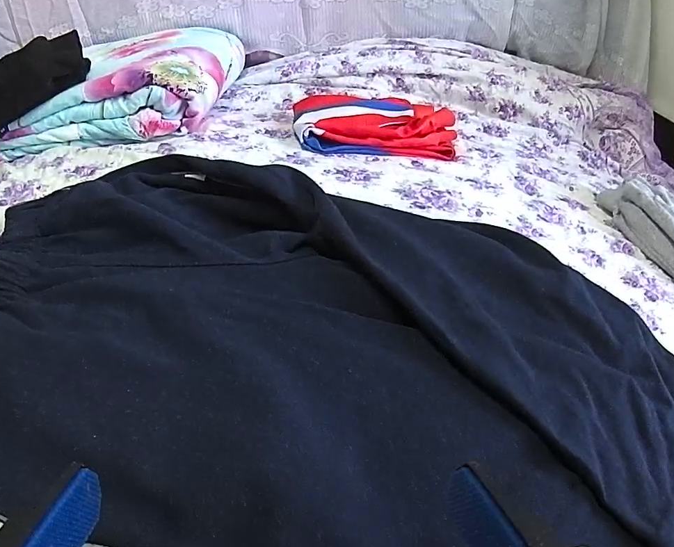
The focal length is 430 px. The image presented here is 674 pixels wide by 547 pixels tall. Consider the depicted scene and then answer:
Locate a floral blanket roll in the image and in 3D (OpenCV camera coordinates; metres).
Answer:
(133, 92), at (-0.267, -0.264, 0.511)

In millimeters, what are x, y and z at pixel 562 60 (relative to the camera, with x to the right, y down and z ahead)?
(565, -543, 856)

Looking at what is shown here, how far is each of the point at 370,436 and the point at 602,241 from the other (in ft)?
1.43

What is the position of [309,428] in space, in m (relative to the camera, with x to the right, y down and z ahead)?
(-0.012, 0.072, 0.191)

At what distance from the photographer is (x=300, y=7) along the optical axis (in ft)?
2.64

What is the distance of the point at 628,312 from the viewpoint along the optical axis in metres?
0.28

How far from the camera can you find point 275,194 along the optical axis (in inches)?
13.21

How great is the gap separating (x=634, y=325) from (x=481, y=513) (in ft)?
0.90

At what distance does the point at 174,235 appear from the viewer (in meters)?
0.29

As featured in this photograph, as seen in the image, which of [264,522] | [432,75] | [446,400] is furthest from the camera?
[432,75]

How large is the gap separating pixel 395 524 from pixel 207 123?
0.59 m

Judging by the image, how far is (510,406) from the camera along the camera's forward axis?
0.21 metres

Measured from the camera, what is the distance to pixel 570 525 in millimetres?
162

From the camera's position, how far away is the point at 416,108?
63.9cm

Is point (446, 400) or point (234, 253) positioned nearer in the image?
point (446, 400)

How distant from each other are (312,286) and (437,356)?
91 mm

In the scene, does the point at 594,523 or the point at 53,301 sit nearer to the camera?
the point at 594,523

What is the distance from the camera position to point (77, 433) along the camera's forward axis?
16.3cm
